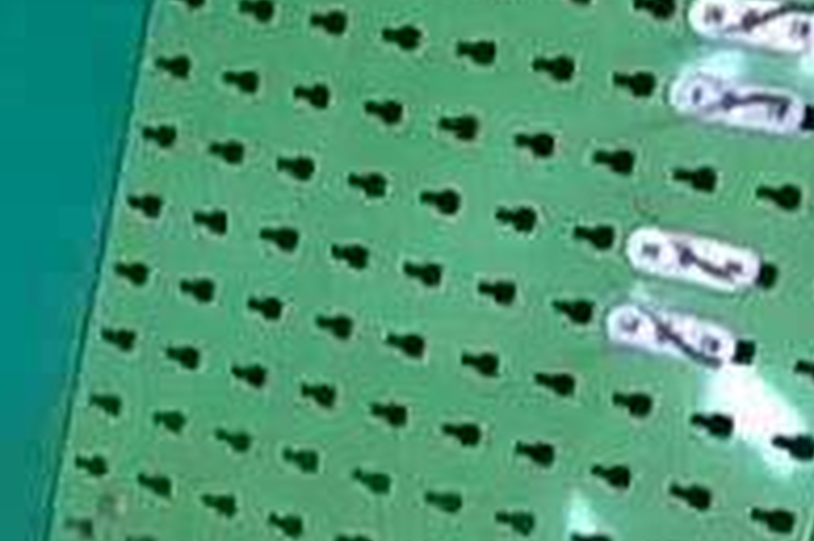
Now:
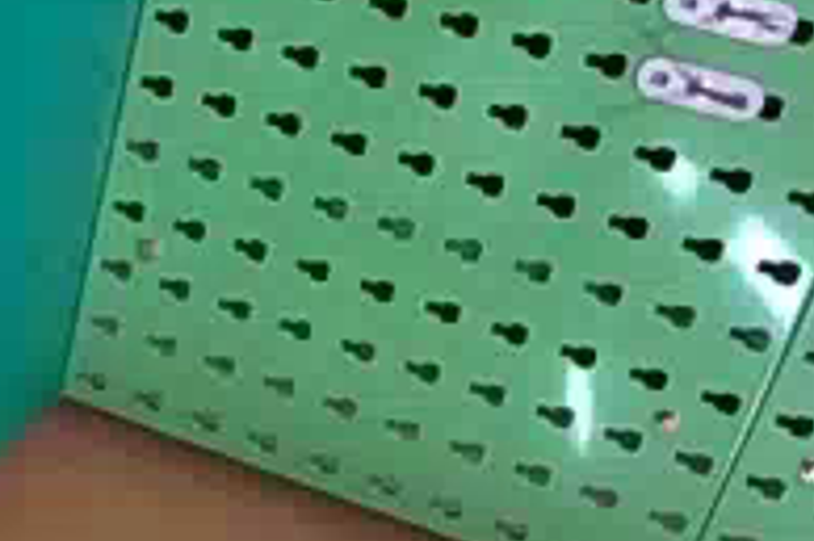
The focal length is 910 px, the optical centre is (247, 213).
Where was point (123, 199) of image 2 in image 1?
[85, 454]
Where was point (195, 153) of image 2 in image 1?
[159, 403]
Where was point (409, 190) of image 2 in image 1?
[382, 440]
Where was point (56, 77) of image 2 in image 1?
[10, 347]
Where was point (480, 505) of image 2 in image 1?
out of view
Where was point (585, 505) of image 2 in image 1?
out of view
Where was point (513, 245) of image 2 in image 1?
[495, 495]
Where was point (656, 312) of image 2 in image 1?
out of view
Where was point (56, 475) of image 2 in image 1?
out of view
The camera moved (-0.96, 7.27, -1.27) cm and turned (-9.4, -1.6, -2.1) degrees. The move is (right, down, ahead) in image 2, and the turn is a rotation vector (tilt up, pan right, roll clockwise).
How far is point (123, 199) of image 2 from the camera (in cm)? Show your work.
In image 1: (85, 454)
Lens distortion: small
Corrected for the turn = (85, 454) rotated by (9.4, 1.6, 2.1) degrees = (110, 293)
Shift in y = 293 - 199 = 94 px
Pixels from centre = 293 - 213 = 80 px
Depth = (focal length * move down - pixels from centre * move ahead) / shift = (910 * 7.27 - 80 * (-1.27)) / 94 = (6615.7 - (-101.6)) / 94 = 6717.3 / 94 = 71.5 cm
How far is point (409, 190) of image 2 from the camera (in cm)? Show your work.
In image 1: (382, 440)
Lens distortion: small
Corrected for the turn = (382, 440) rotated by (9.4, 1.6, 2.1) degrees = (399, 292)
Shift in y = 292 - 190 = 102 px
Pixels from centre = 292 - 213 = 79 px
Depth = (focal length * move down - pixels from centre * move ahead) / shift = (910 * 7.27 - 79 * (-1.27)) / 102 = (6615.7 - (-100.33)) / 102 = 6716.03 / 102 = 65.8 cm
